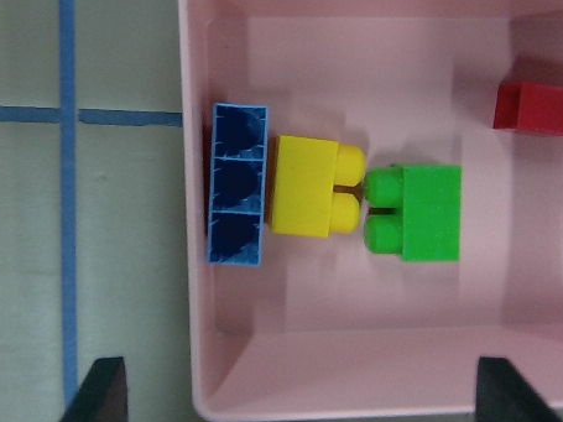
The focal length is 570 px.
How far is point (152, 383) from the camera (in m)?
0.446
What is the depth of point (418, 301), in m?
0.436
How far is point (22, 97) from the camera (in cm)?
42.1
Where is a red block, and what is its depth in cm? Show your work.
Pixel: (533, 108)
Opposite edges: (542, 134), (548, 85)
Size in pixels = √((548 - 542)² + (134 - 85)²) = 49 px
Actual size ≈ 3.4 cm
Distance = focal length × actual size / size in pixels = 570 × 3.4 / 49 = 39.6 cm
